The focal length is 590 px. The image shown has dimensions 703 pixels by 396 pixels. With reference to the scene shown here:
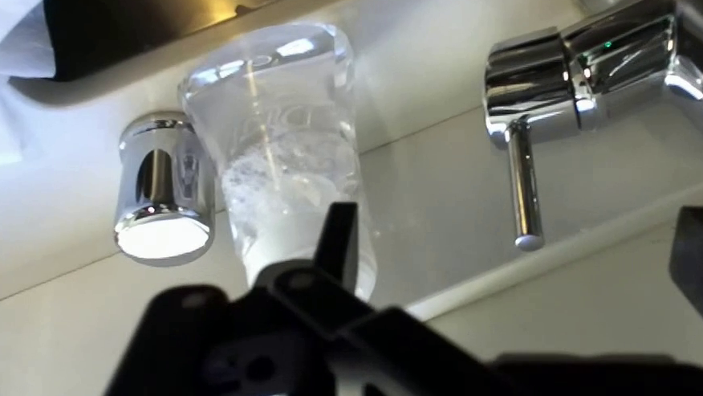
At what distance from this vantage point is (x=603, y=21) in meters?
0.235

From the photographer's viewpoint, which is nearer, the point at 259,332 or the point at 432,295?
the point at 259,332

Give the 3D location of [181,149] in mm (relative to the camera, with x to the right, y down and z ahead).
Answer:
(-78, -23, 281)

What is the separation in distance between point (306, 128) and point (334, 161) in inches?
0.96

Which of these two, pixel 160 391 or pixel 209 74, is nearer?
pixel 160 391

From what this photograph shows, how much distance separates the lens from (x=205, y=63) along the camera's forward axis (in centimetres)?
27.3

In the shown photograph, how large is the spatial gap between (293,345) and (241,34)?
190 millimetres

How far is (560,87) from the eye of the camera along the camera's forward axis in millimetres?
232

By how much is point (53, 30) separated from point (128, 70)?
73mm

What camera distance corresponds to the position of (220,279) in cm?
31.9

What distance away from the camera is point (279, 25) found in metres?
0.269

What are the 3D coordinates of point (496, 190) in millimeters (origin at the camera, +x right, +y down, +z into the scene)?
(75, -4, 300)

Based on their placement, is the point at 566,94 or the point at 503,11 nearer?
the point at 566,94

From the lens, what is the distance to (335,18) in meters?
0.270

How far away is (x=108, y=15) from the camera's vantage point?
35.0 cm

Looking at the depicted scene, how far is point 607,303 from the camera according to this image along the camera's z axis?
27.5 cm

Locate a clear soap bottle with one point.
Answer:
(272,129)

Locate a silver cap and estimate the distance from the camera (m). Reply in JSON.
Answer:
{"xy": [164, 181], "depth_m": 0.269}

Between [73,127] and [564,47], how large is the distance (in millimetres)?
222
